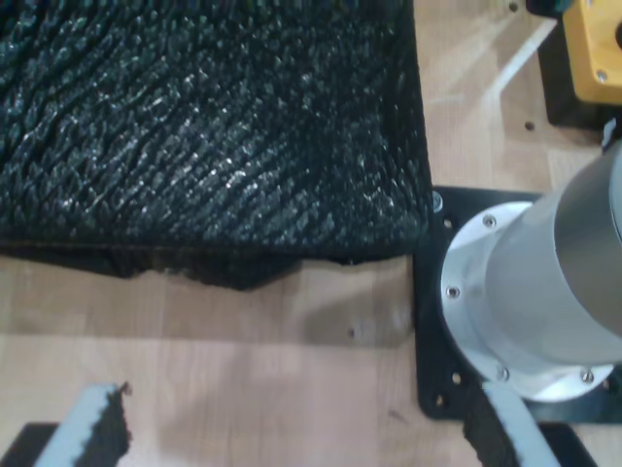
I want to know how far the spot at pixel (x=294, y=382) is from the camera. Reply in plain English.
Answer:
Around 34.5 cm.
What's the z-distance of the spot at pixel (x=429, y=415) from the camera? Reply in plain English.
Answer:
Looks like 35.0 cm.
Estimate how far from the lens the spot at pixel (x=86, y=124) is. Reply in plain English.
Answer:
The camera is 27.0 cm from the spot at pixel (x=86, y=124).
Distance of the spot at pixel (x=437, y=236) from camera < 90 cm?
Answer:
yes
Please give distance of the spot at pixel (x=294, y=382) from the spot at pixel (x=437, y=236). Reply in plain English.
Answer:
Straight line: 12.7 cm.
